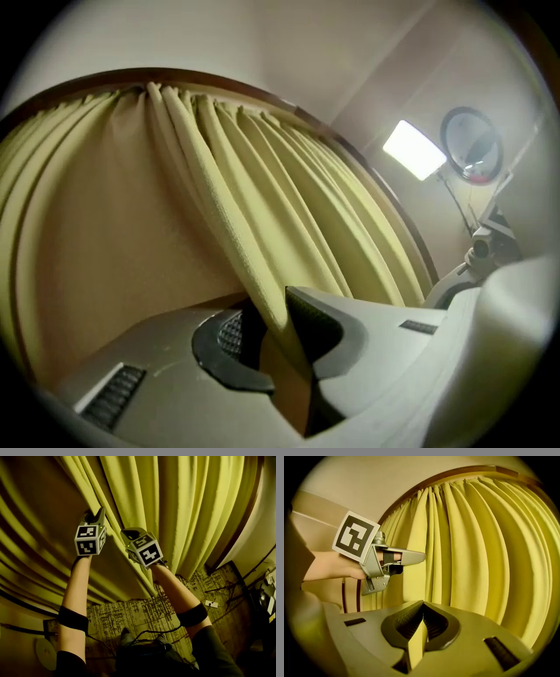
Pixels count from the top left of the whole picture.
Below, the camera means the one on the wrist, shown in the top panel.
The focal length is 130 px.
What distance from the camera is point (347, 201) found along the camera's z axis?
0.536 metres

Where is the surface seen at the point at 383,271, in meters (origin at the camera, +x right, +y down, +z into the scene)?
(0.378, 0.178, 0.391)

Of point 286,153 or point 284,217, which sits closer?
point 284,217

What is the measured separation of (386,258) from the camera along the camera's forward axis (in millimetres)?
540

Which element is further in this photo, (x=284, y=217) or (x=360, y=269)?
(x=360, y=269)

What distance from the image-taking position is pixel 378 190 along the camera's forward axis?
888mm

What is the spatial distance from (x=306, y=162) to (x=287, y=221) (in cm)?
43.9

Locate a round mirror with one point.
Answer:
(472,145)

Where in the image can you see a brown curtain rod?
(219,80)

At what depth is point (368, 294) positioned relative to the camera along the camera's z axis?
1.161ft

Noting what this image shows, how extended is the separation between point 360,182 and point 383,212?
0.277m

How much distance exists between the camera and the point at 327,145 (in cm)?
104.9

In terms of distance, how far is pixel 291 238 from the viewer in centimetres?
25.1

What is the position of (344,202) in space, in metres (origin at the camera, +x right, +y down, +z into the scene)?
(0.275, -0.082, 0.517)

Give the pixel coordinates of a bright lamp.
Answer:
(414,148)

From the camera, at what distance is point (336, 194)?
1.704ft

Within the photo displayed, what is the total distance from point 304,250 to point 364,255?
0.286 meters

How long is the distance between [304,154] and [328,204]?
1.070 ft

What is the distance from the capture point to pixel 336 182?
27.53 inches

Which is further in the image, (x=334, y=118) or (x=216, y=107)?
(x=334, y=118)
